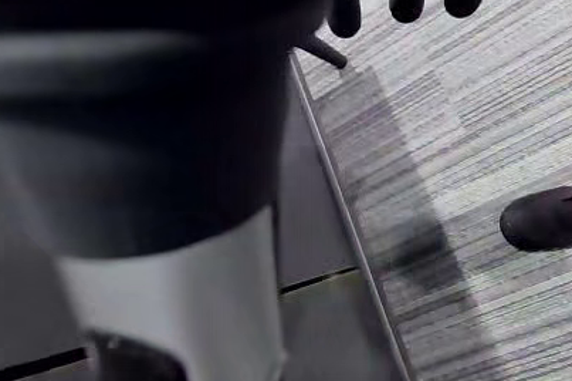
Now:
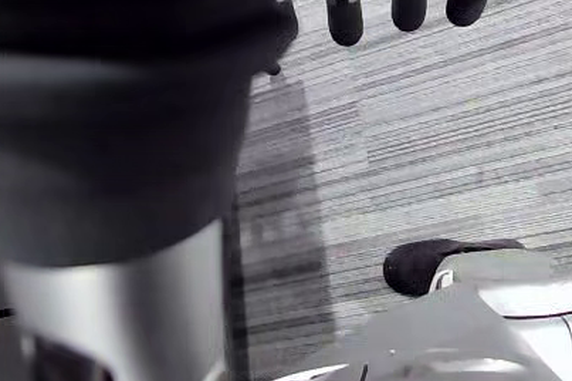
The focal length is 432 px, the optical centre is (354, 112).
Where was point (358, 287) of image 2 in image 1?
[488, 257]
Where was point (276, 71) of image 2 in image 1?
[342, 63]
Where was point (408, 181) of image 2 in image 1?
[512, 135]
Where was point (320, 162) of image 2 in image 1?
[412, 141]
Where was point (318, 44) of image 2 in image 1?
[379, 25]
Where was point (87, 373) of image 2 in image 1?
moved
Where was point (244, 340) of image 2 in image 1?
[383, 335]
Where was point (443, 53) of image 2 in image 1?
out of view
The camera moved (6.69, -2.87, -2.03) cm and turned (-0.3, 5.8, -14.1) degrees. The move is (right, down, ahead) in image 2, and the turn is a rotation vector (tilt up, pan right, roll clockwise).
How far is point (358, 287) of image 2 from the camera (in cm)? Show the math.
In image 1: (488, 257)
Lens distortion: small
With the camera's turn undone = (488, 257) rotated by (0.3, -5.8, 14.1) degrees = (404, 274)
Shift in x = 404 - 358 = 46 px
Pixels from centre = 404 - 354 = 50 px
Depth = (focal length · move right - pixels from centre · move ahead) / shift = (432 · 6.69 - 50 · (-2.03)) / 46 = (2890.08 - (-101.5)) / 46 = 2991.58 / 46 = 65.0 cm
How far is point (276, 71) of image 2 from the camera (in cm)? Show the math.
In image 1: (342, 63)
Lens distortion: small
With the camera's turn undone = (342, 63) rotated by (0.3, -5.8, 14.1) degrees = (311, 54)
Shift in x = 311 - 276 = 35 px
Pixels from centre = 311 - 354 = -43 px
Depth = (focal length · move right - pixels from centre · move ahead) / shift = (432 · 6.69 - (-43) · (-2.03)) / 35 = (2890.08 - 87.29) / 35 = 2802.79 / 35 = 80.1 cm
